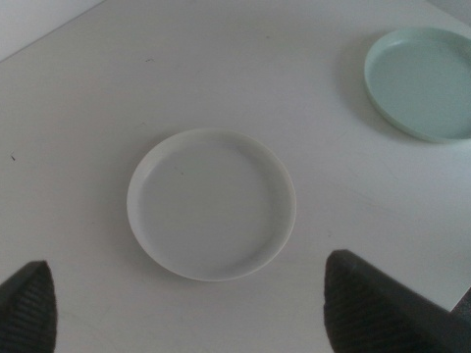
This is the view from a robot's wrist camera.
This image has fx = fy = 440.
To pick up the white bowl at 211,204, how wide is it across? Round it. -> Something like 19 centimeters.
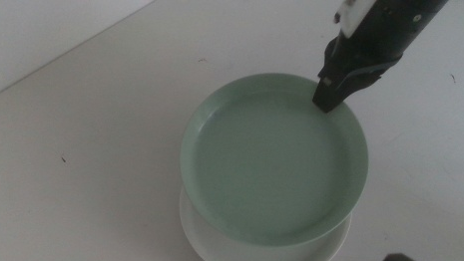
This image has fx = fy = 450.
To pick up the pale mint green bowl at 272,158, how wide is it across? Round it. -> Something like 18 centimeters.
